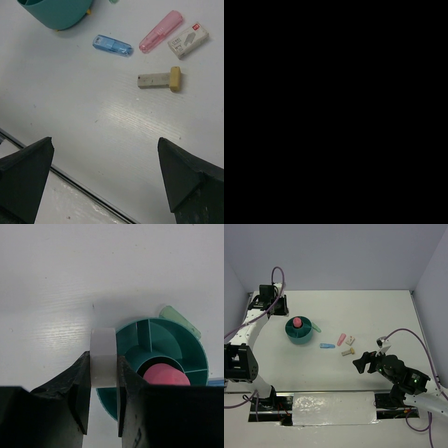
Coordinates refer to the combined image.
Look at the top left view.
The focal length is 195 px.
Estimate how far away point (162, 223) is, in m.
0.266
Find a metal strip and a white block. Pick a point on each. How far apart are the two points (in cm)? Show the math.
Metal strip: pixel (98, 198), depth ≈ 31.4 cm
White block: pixel (188, 39), depth ≈ 29.8 cm
Gap in the image plane ≈ 28.8 cm
Depth gap = 31.4 - 29.8 = 1.6 cm
Distance = √(gap in the image plane² + depth gap²) = √(28.8² + 1.6²) = 28.8 cm
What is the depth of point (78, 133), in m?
0.360
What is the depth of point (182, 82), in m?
0.301
